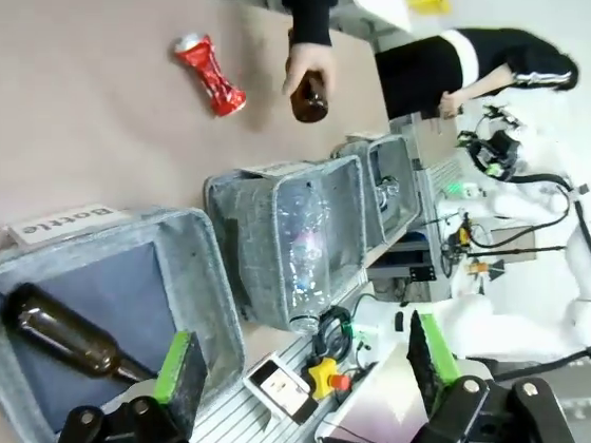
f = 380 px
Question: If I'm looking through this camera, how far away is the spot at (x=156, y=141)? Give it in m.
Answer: Around 0.463 meters.

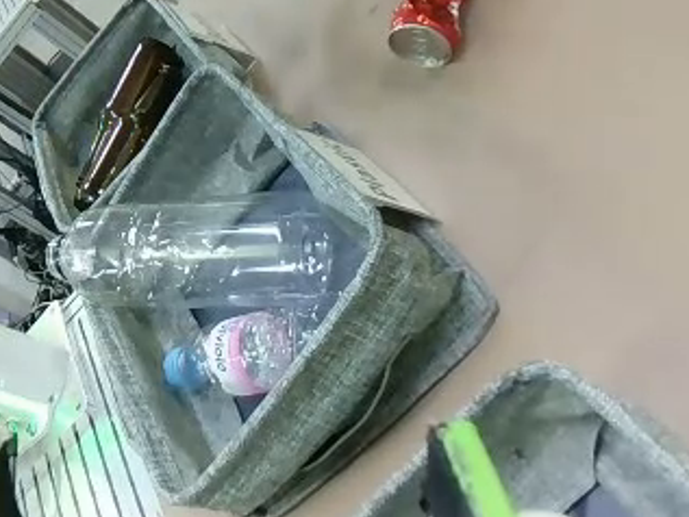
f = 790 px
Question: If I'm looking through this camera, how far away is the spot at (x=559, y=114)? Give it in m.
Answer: Around 0.515 meters.

